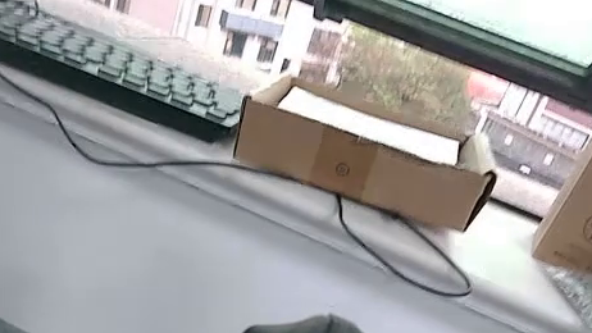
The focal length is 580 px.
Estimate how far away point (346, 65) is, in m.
0.85
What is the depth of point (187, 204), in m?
0.54
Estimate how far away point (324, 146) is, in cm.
59.3
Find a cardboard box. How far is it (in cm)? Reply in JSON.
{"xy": [323, 155], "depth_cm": 59.7}
